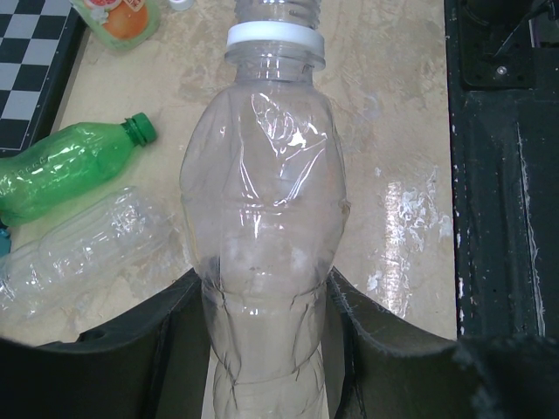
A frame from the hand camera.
In this image, the depth of the spot at pixel (386,250) is roughly 12.4 inches.
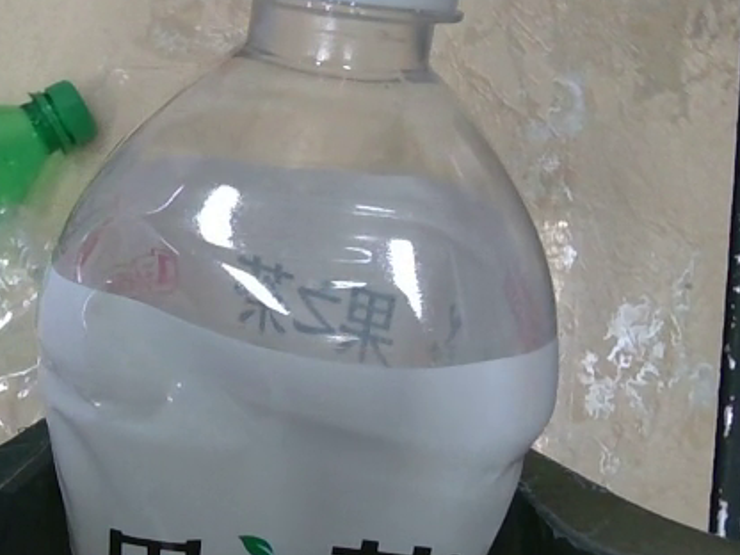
In this image, the depth of the spot at pixel (408,166) is roughly 3.5 inches.
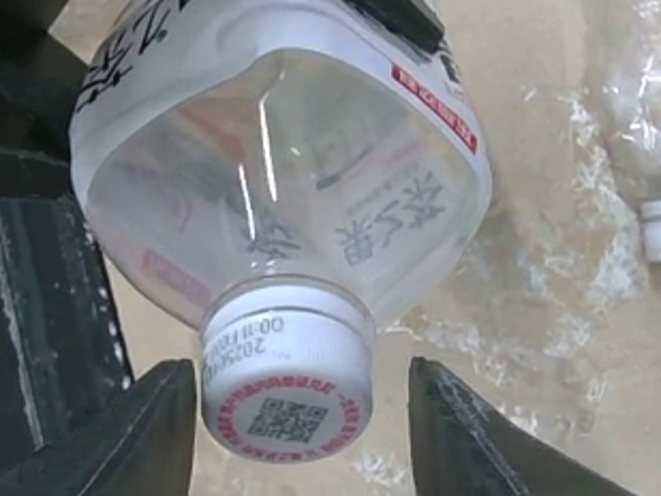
In this image, the depth of the spot at pixel (283,411) is roughly 5.5 inches.
